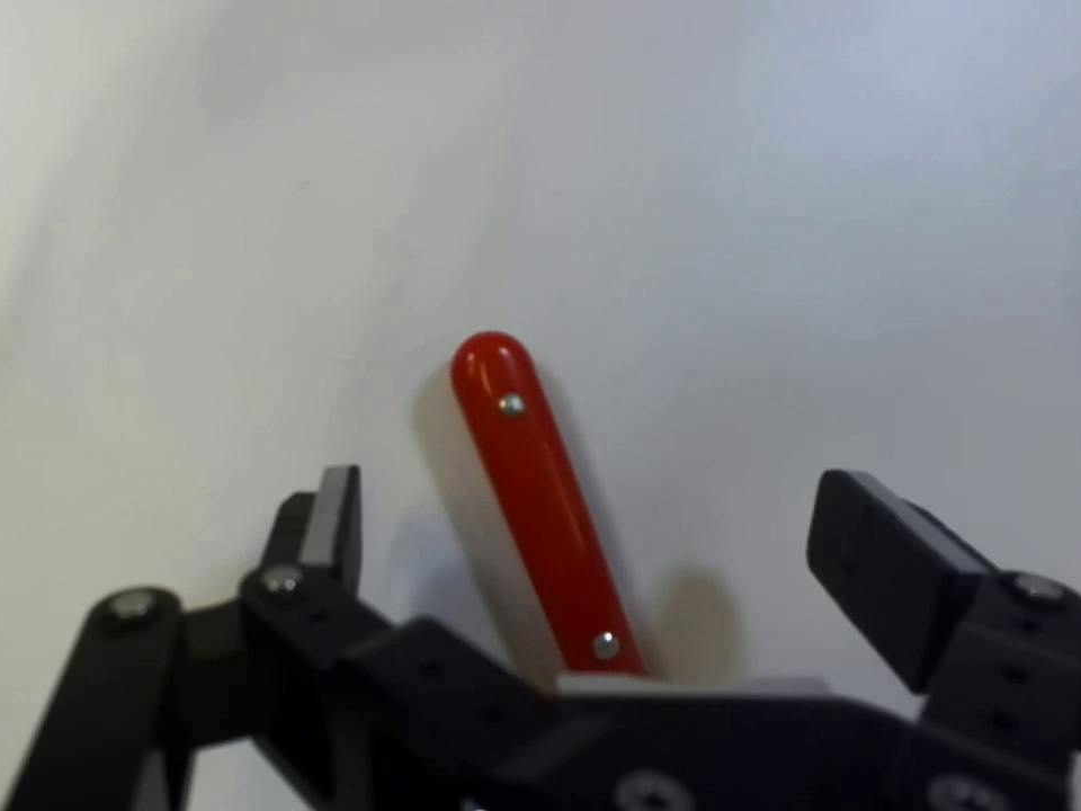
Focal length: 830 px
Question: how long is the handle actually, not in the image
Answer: The overall length of the handle works out to 7.3 cm.

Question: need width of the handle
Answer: The estimated width of the handle is 1.6 cm.

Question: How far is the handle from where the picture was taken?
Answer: The distance between the lens and the handle is 16.7 cm.

